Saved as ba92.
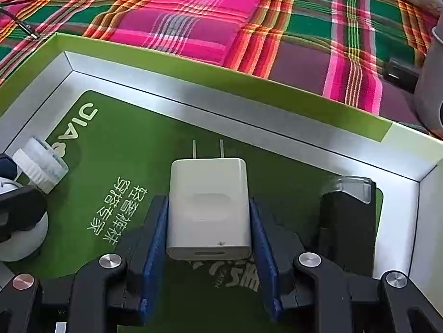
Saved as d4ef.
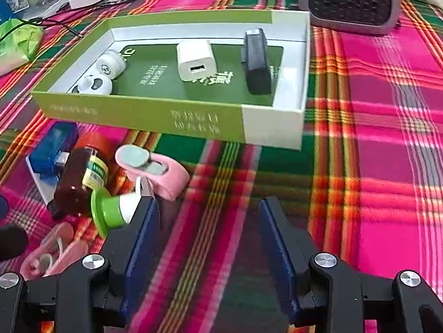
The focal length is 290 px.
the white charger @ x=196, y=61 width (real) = 1.3 inches
